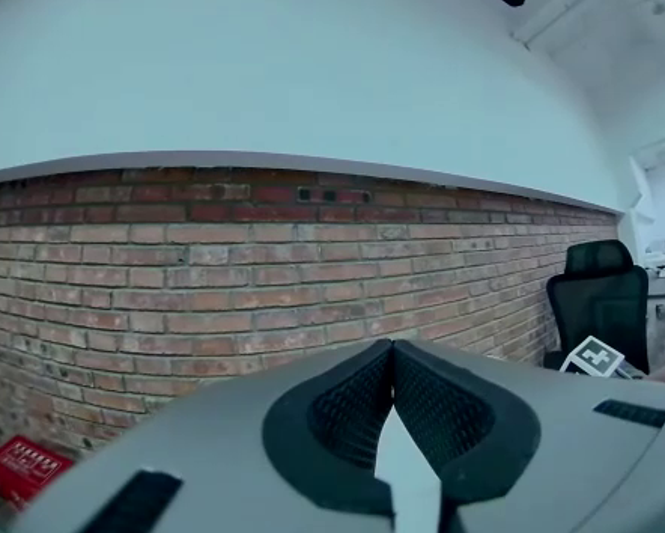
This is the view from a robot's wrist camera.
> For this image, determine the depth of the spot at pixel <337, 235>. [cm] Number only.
66.3
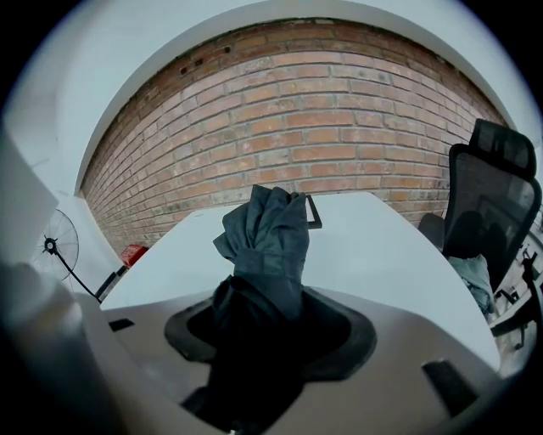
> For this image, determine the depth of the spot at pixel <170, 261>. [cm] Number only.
27.0
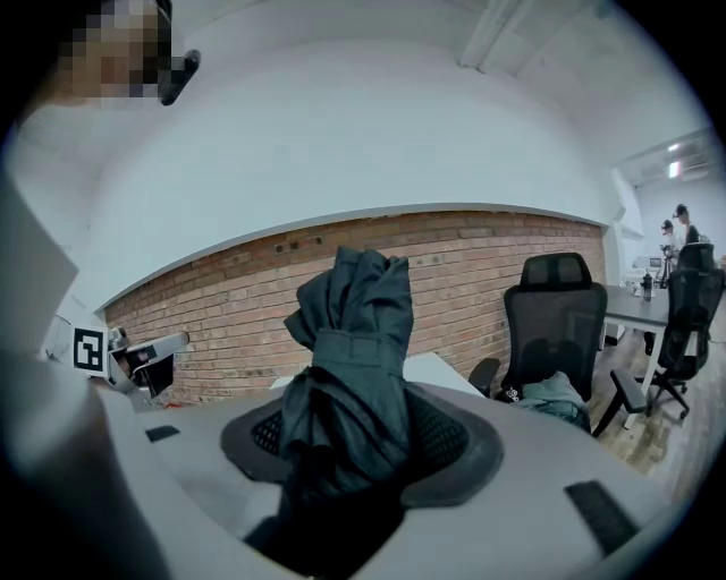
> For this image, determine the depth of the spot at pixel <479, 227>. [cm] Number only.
77.3
